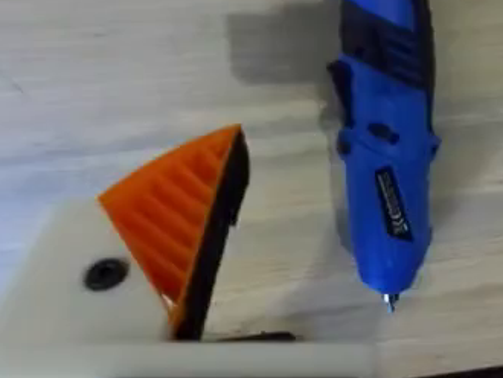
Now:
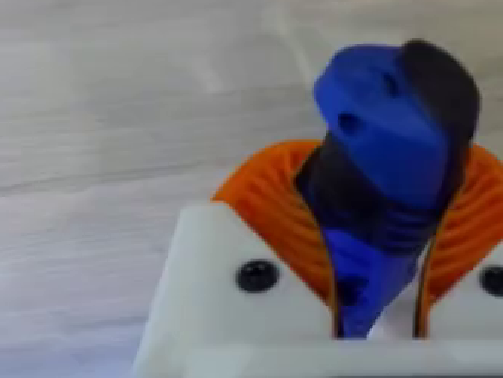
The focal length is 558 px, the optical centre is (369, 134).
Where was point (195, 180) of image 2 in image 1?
[71, 10]
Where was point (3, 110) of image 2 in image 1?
out of view
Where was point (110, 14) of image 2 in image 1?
out of view
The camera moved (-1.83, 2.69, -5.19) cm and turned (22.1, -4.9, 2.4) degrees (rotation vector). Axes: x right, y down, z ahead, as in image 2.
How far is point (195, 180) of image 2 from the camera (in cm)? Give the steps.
Same point in image 1: (71, 10)
Lens distortion: small
Without the rotation = (71, 10) rotated by (-22.1, 4.9, -2.4) degrees = (131, 240)
Shift in x = 131 - 195 = -64 px
Pixels from centre = 131 - 369 = -238 px
Depth = (focal length * move right - pixels from centre * move ahead) / shift = (558 * (-1.83) - (-238) * (-5.19)) / (-64) = (-1021.14 - 1235.22) / (-64) = -2256.36 / (-64) = 35.3 cm
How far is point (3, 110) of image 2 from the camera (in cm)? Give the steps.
Same point in image 1: out of view, so can't triangulate
Depth by eye: about 34.1 cm
